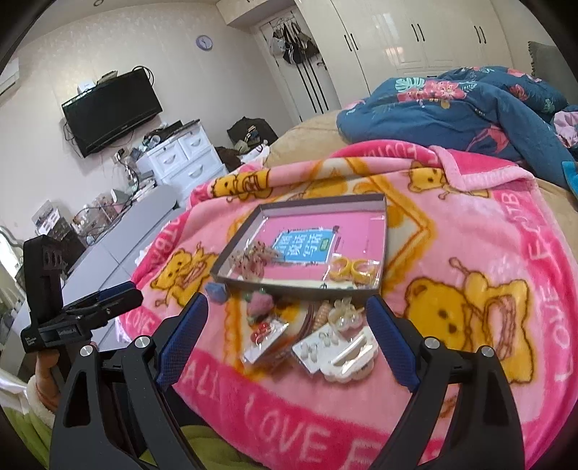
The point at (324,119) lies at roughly 1361 mm from the camera.
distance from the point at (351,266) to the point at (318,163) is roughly 339 mm
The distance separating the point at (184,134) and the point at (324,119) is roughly 1036 mm.
